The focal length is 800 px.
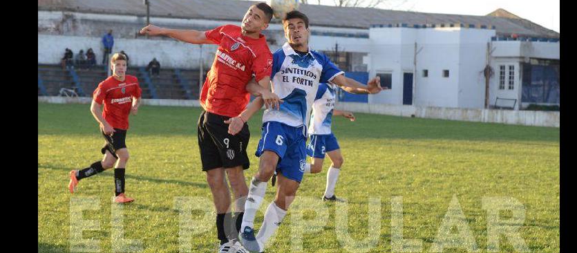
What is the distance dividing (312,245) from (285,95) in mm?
1545

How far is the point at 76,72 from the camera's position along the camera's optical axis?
4364 cm

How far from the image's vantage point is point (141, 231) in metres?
7.99

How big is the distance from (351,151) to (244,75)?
1181 centimetres

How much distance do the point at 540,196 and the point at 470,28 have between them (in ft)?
119

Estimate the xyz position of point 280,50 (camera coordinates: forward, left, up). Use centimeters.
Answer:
(692, 7, 66)

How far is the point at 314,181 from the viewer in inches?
497

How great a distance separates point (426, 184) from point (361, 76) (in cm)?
3835

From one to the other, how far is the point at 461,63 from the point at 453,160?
1210 inches

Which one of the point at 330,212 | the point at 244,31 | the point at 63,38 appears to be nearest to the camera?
the point at 244,31

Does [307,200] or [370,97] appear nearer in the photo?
[307,200]

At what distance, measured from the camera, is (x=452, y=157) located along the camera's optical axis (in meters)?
17.2

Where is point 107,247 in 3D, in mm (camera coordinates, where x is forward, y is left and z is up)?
(7169, 1617, -1083)

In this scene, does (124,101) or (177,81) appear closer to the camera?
(124,101)

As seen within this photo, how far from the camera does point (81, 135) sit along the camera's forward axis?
21108 mm

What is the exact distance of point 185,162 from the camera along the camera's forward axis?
48.6 feet

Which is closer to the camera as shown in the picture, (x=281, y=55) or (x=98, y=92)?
(x=281, y=55)

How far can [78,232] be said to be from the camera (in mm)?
7834

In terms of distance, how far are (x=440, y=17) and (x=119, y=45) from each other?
31673 millimetres

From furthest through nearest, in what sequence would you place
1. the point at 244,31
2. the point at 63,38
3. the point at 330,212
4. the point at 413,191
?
1. the point at 63,38
2. the point at 413,191
3. the point at 330,212
4. the point at 244,31

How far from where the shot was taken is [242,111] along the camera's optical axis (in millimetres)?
6669

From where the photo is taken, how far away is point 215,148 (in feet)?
22.8

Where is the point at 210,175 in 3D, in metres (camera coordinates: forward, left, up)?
(7.02, 0.68, -0.43)
